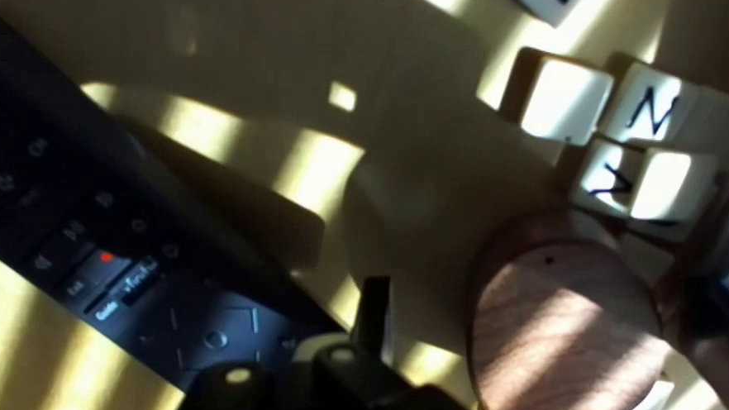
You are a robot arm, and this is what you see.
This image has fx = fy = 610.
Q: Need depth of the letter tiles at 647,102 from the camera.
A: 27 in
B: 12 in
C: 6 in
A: C
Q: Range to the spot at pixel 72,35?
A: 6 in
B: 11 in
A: A
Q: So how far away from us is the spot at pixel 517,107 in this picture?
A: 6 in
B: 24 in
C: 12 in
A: A
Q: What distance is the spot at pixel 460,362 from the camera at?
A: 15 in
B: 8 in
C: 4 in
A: B
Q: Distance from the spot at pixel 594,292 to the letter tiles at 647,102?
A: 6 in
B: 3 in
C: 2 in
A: C
